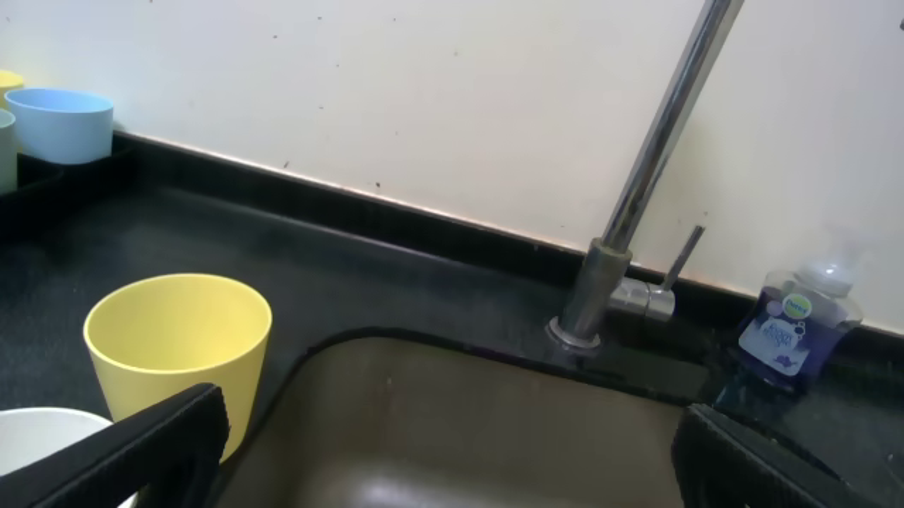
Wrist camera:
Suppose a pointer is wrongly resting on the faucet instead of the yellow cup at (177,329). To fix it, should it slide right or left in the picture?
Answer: Left.
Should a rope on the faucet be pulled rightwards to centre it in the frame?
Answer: No.
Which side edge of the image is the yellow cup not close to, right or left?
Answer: Right.
